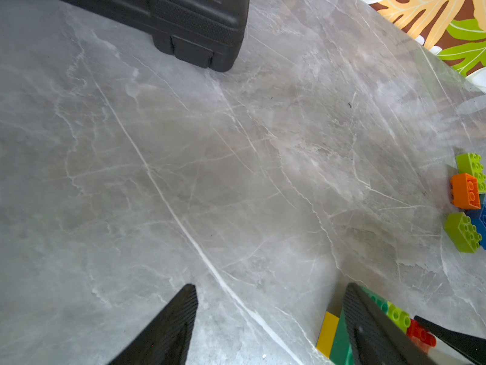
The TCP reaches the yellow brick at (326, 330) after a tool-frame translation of 54 mm to the right, 121 mm down and 52 mm forward.
